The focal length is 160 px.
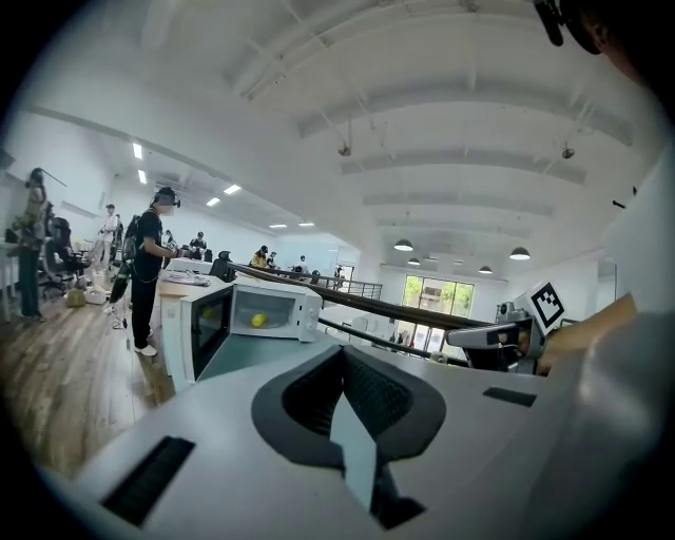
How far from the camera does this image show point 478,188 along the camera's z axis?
2.685 metres

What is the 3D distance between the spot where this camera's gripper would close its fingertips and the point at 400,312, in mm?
782

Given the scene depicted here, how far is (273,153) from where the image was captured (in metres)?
1.989

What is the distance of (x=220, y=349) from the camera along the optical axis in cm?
48.2

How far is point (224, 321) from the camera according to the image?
559 mm

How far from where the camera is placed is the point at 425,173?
2875 millimetres

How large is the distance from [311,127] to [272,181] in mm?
1172

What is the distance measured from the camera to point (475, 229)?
12.674 ft

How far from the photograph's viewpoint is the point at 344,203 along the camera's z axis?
3.884 m

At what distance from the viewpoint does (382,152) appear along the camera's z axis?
8.688 ft

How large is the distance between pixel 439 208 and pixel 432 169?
143.4cm

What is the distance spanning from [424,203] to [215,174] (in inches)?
170.75

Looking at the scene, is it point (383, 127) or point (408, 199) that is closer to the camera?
point (383, 127)

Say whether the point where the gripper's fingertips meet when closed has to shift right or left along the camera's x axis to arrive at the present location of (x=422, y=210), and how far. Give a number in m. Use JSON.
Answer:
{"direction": "right", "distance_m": 2.386}

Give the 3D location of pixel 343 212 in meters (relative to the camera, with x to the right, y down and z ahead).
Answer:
(0.113, -1.416, 3.917)

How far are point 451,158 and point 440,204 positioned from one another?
1.411 metres

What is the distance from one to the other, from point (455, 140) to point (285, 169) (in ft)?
9.454

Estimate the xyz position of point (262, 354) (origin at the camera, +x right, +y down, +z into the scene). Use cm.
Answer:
(-30.0, 34.0, 54.4)

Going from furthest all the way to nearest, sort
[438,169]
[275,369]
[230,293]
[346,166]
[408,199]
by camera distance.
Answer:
[408,199], [346,166], [438,169], [230,293], [275,369]

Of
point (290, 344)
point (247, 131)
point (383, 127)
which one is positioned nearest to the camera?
point (290, 344)

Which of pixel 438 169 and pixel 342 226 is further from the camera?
pixel 342 226

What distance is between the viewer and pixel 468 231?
3.998 metres

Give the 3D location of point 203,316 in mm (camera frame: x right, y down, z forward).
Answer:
(-372, 134, 350)

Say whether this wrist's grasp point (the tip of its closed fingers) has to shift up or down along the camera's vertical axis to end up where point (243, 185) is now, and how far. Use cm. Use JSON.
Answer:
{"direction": "up", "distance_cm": 116.3}

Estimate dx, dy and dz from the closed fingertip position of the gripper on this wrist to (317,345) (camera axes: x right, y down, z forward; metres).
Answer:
(-0.111, 0.328, 0.628)

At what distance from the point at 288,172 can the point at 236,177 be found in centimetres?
89.6
